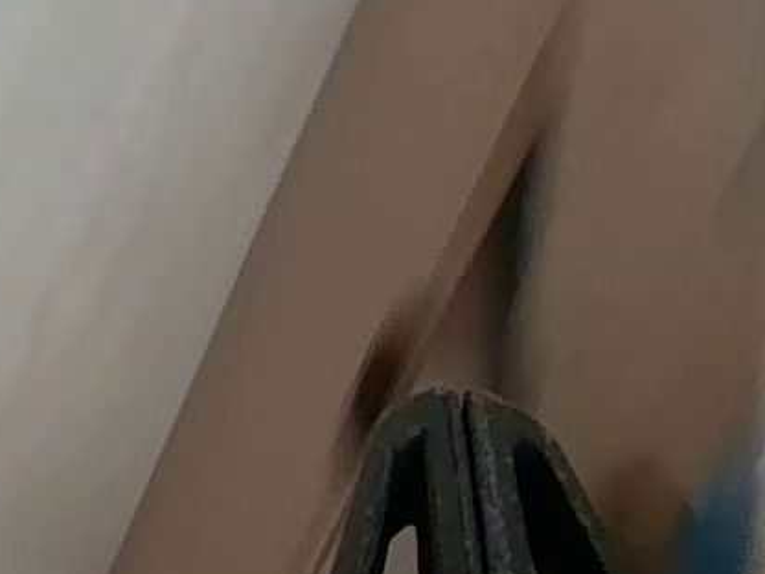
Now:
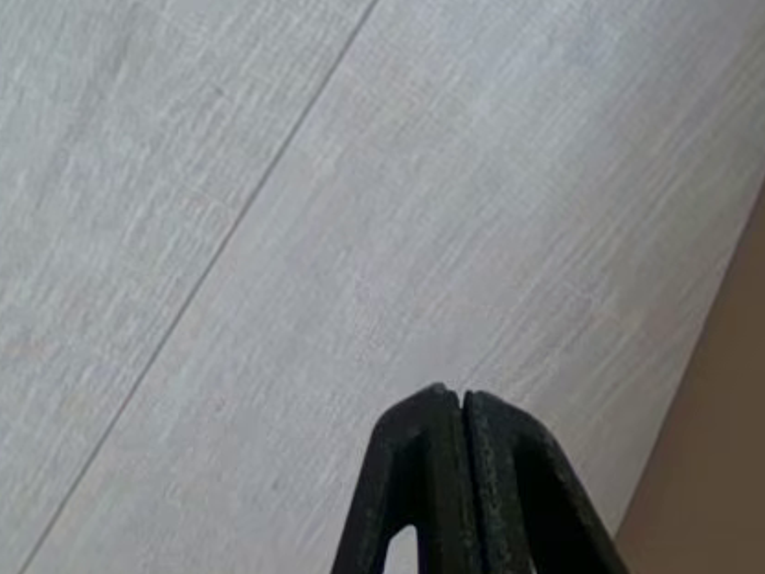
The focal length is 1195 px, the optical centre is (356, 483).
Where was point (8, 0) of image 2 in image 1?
out of view
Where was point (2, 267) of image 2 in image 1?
out of view
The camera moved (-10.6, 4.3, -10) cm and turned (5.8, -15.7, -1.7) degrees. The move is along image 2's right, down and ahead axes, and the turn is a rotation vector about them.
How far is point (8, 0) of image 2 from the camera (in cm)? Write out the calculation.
Same point in image 1: out of view, so can't triangulate
Depth by eye: about 40.6 cm
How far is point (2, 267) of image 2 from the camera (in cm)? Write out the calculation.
Same point in image 1: out of view, so can't triangulate
Depth by eye: about 44.3 cm
